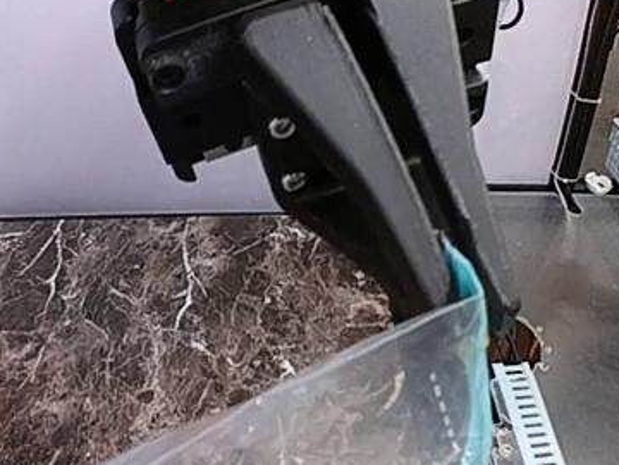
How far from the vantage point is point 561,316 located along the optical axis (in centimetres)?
60.4

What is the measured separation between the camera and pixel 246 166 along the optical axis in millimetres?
784

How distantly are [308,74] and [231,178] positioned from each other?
68.7 centimetres

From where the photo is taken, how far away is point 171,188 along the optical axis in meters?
0.803

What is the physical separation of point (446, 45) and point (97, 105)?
2.271 ft

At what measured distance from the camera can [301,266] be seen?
0.668 metres

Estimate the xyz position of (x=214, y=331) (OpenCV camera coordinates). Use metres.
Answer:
(-0.096, 0.099, 0.582)

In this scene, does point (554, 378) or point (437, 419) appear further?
point (554, 378)

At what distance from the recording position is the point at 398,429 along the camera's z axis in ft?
0.335

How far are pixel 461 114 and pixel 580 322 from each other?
0.562m

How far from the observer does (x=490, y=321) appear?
0.367 feet

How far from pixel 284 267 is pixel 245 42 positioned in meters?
0.554

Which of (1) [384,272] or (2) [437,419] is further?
(1) [384,272]

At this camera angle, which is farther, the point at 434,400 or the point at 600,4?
the point at 600,4

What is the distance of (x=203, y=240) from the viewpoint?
2.319 feet

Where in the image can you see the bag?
[293,443]

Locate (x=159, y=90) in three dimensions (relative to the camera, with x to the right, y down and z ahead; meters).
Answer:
(-0.035, -0.033, 0.132)

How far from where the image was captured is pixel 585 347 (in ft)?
1.854
